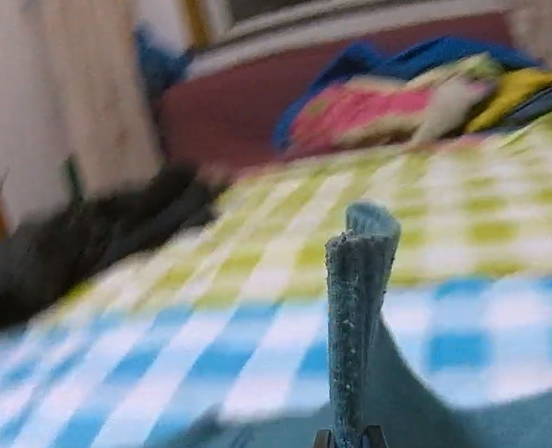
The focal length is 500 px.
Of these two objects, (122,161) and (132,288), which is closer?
(132,288)

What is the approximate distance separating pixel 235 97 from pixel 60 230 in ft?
4.698

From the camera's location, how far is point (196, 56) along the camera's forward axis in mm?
2303

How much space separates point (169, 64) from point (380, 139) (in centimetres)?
120.6

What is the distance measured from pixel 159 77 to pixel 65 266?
166.4cm

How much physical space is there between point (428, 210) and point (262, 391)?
40.7 cm

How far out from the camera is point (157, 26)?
2.298m

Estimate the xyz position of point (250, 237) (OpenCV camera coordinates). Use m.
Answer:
(-0.039, 0.021, 0.778)

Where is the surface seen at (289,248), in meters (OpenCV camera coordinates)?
(0.018, 0.034, 0.694)

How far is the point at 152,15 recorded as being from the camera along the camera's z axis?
89.91 inches

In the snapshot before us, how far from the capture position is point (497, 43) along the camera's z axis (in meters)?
1.711

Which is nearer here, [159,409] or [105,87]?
[159,409]

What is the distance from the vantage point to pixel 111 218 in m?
0.948

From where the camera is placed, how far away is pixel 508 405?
0.936 feet

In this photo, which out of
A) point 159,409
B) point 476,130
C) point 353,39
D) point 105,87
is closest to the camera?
point 159,409

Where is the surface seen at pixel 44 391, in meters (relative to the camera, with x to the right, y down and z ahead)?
(-0.267, 0.174, 0.501)

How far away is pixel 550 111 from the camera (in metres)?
1.437

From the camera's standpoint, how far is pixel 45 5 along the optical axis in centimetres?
214.3

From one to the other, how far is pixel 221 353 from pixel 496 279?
0.281 metres

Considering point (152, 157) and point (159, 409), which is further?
point (152, 157)

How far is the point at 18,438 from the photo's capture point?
426mm

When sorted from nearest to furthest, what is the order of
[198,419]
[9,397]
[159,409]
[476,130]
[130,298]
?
[198,419]
[159,409]
[9,397]
[130,298]
[476,130]

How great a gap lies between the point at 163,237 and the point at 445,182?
0.502 meters
